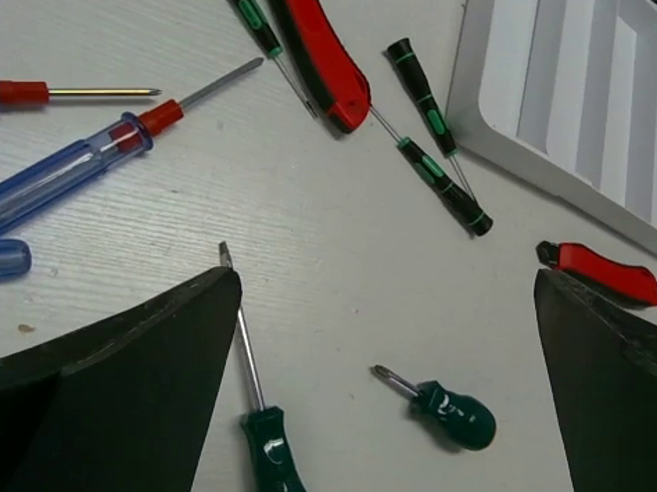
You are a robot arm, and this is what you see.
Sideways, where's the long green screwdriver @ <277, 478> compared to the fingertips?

left by 6.3 centimetres

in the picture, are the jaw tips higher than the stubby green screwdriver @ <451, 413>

yes

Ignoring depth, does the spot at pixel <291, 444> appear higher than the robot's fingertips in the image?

no

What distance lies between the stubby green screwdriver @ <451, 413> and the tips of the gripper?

about 24.4 centimetres

